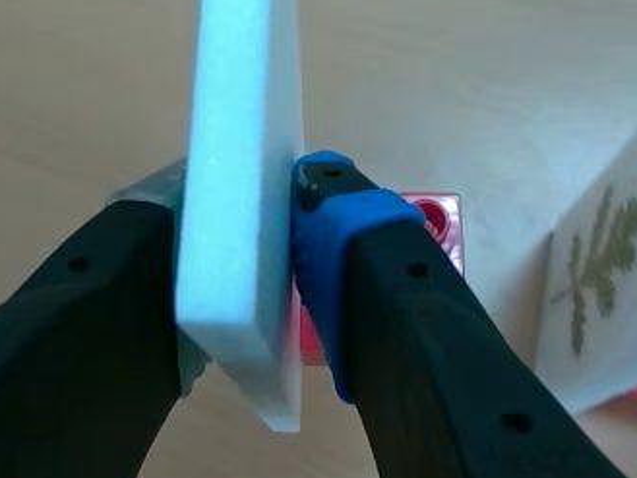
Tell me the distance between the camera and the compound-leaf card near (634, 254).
15.2 centimetres
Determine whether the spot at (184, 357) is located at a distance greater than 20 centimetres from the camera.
no
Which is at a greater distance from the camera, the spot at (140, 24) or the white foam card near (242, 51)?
the spot at (140, 24)
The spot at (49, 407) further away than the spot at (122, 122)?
no
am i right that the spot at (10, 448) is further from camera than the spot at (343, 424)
no
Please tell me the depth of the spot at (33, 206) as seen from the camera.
22.8 centimetres
